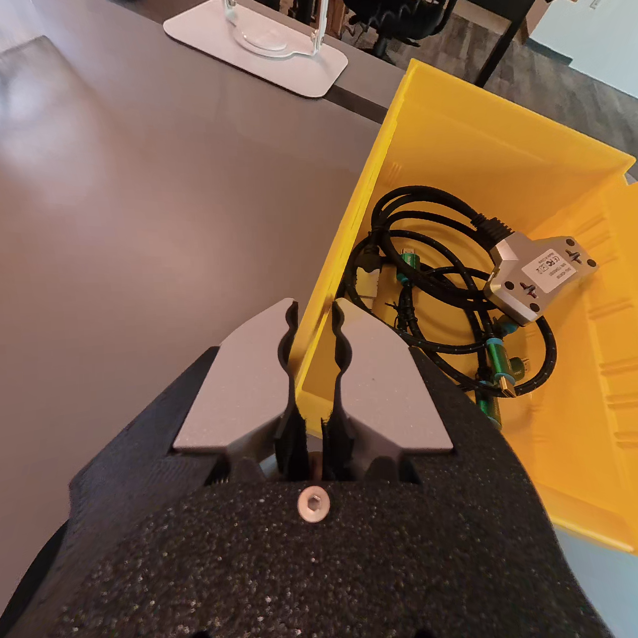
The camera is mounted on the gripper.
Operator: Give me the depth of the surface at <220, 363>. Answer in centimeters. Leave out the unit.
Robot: 8.7
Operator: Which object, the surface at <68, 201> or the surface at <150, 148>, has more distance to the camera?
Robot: surface at <150, 148>
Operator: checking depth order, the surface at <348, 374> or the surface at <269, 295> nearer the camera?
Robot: surface at <348, 374>
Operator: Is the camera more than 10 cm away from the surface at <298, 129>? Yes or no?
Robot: Yes
